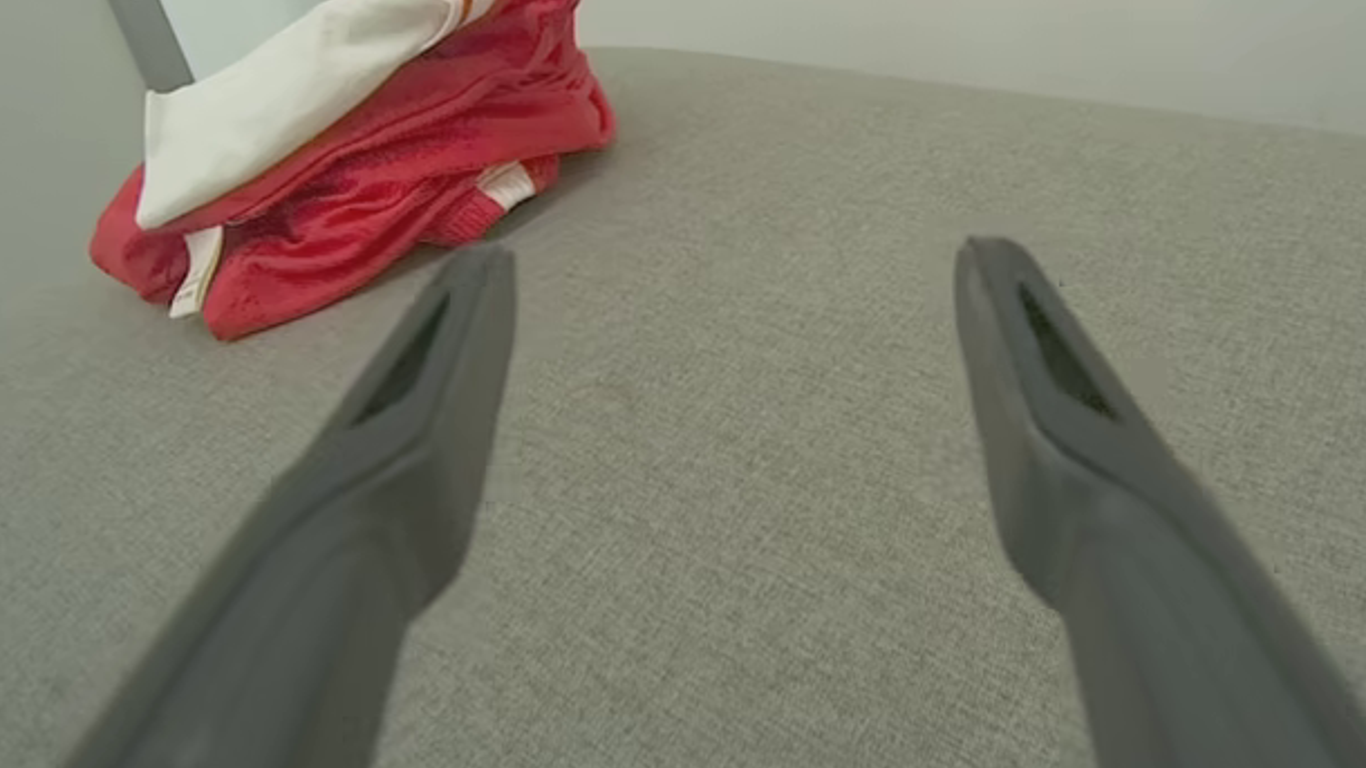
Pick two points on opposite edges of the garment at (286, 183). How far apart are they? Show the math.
Actual span ≈ 20.2 cm
Edges: (119, 281), (576, 15)
Span in pixels = sqrt((576 - 119)^2 + (281 - 15)^2) = 529 px
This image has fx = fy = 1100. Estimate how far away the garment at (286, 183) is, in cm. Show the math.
Distance = focal length * actual span / span in pixels = 1100 * 20.2 / 529 = 42.0 cm
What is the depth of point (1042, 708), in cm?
20.3
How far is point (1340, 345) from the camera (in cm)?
27.1
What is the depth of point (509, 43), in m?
0.388
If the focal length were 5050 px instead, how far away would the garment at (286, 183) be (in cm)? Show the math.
Distance = focal length * actual span / span in pixels = 5050 * 20.2 / 529 = 192.8 cm
